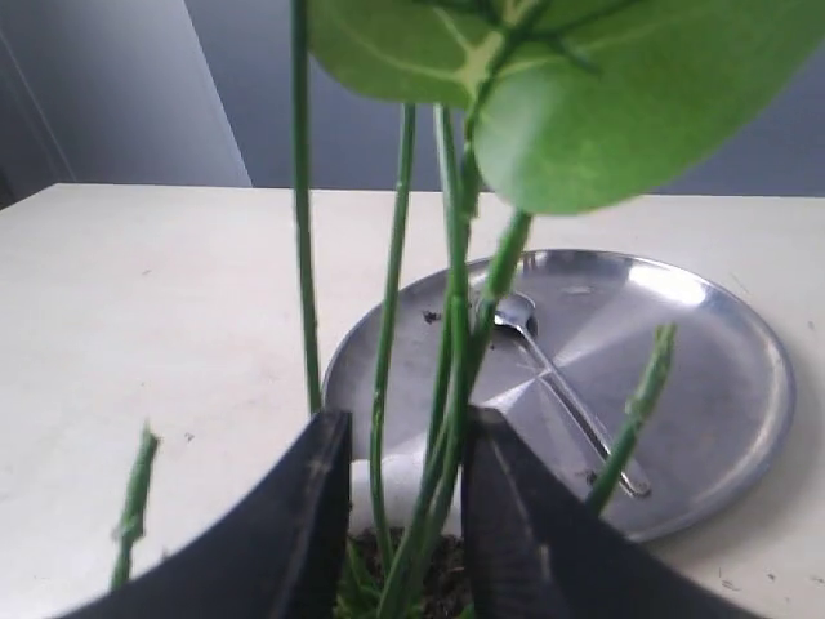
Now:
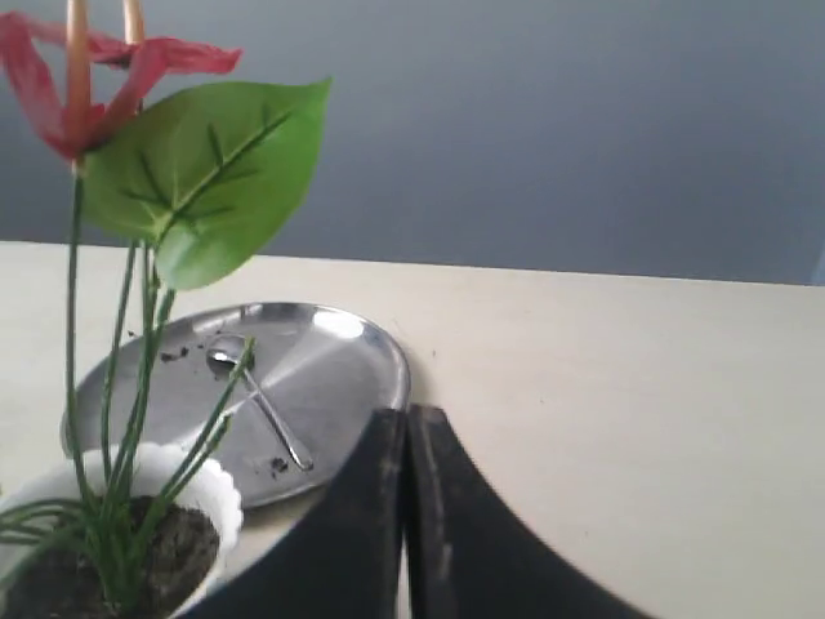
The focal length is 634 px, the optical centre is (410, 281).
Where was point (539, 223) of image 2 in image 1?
out of view
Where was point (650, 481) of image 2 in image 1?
out of view
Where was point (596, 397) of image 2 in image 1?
out of view
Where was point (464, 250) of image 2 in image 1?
[796, 183]
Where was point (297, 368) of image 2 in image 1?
[601, 339]
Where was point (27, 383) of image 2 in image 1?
[288, 340]
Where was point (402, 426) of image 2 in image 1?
on the gripper
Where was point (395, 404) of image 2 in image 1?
[771, 406]
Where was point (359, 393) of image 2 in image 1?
[703, 384]
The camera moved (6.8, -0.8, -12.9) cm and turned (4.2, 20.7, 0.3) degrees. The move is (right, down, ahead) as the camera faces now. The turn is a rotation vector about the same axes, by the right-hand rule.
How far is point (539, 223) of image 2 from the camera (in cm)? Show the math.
Match in image 1: out of view, so can't triangulate
Depth ≈ 92.6 cm
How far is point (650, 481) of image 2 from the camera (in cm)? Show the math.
Match in image 1: out of view, so can't triangulate
Depth ≈ 42.3 cm
